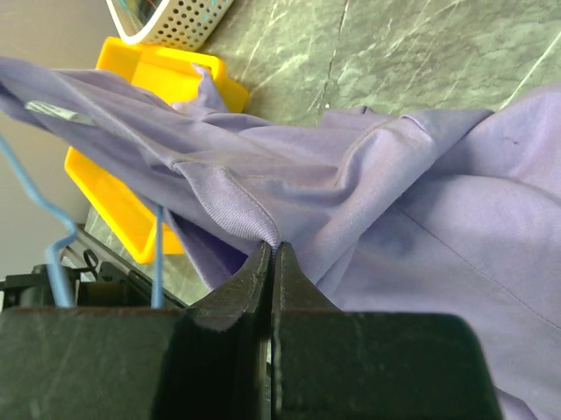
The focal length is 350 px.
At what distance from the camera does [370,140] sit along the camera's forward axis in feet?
0.741

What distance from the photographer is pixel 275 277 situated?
0.338 ft

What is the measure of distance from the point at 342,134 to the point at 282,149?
0.050 m

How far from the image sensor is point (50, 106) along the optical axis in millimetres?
196

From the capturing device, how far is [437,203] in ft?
0.784

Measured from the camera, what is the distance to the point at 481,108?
0.245m

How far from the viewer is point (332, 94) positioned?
1.097 feet

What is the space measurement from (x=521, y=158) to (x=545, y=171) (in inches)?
0.59

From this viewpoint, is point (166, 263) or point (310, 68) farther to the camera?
point (166, 263)

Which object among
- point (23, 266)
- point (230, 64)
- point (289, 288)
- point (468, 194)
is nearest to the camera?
point (289, 288)

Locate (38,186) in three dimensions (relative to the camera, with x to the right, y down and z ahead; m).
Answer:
(-0.483, -0.041, 0.660)

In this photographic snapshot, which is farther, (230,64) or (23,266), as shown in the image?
(23,266)

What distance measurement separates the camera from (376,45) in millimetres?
311

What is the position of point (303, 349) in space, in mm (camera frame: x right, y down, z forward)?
(2, 13, 32)

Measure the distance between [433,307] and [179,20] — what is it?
43.9 centimetres

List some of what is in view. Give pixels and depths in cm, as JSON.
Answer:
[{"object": "t-shirt", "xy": [351, 176], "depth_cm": 22.1}]

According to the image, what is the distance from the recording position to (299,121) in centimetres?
35.6

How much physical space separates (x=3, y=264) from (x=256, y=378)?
2.593ft
